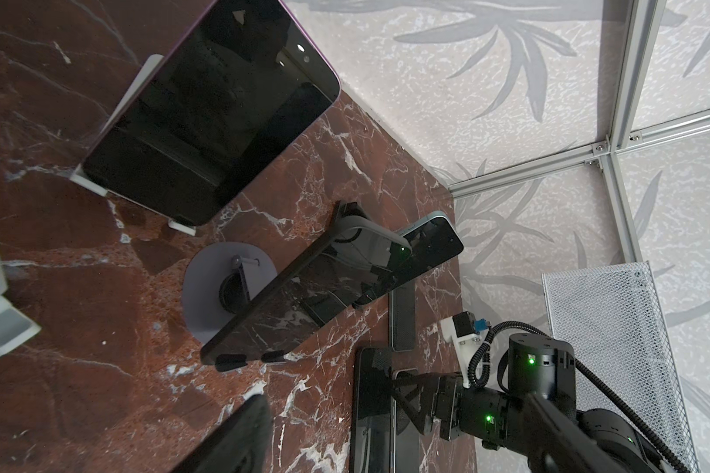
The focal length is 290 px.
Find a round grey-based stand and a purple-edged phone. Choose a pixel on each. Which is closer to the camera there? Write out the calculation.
Round grey-based stand: at (204, 315), depth ≈ 22.9 cm
Purple-edged phone: at (245, 83), depth ≈ 16.2 cm
Compare the depths: 16.2 < 22.9
Answer: purple-edged phone
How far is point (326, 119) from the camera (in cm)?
39.5
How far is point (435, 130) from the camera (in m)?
0.615
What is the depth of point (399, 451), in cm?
41.2
